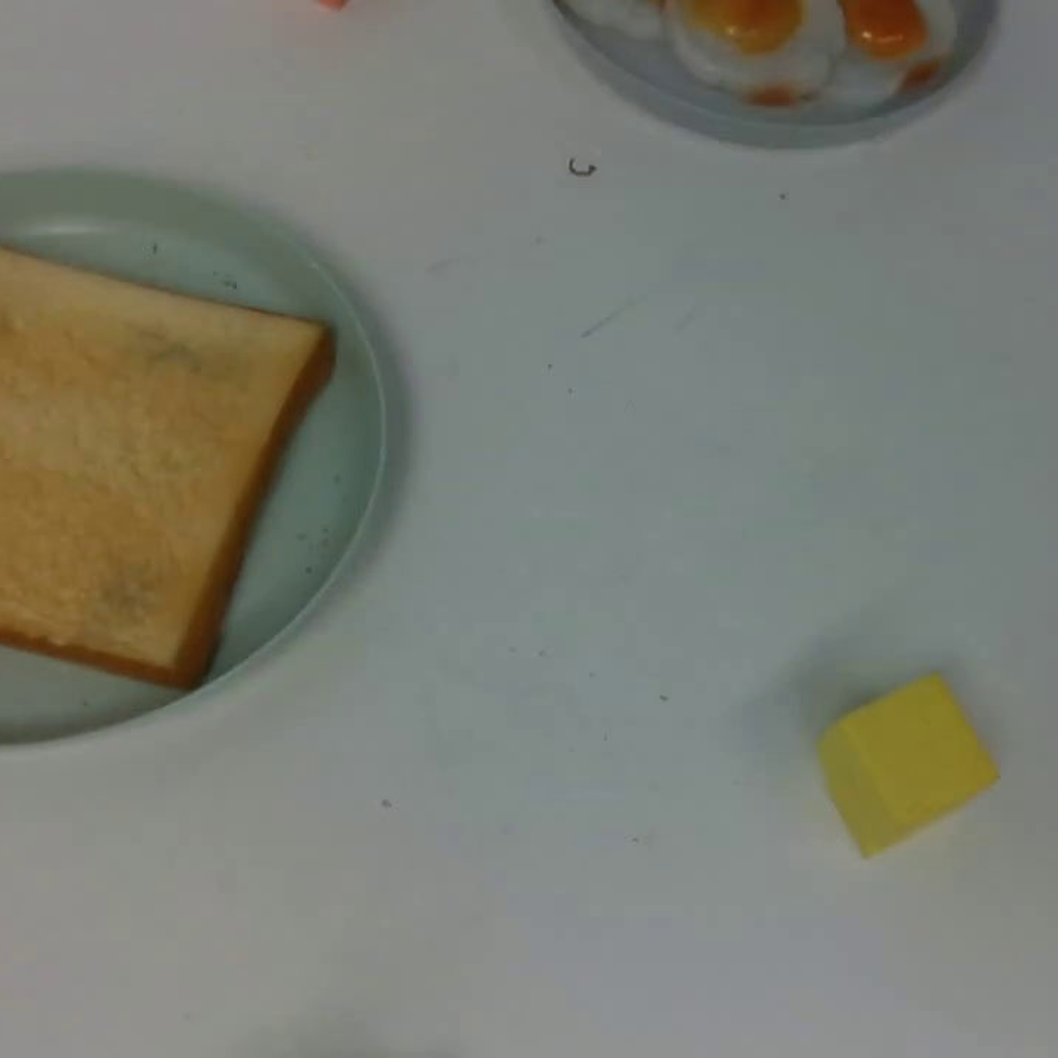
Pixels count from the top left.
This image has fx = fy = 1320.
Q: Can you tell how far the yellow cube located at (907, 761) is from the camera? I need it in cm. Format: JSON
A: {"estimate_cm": 36.1}
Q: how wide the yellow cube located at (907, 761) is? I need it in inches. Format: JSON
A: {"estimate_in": 1.8}
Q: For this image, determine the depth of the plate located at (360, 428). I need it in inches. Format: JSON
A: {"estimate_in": 16.0}
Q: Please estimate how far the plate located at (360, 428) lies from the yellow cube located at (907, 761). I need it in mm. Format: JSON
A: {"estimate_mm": 192}
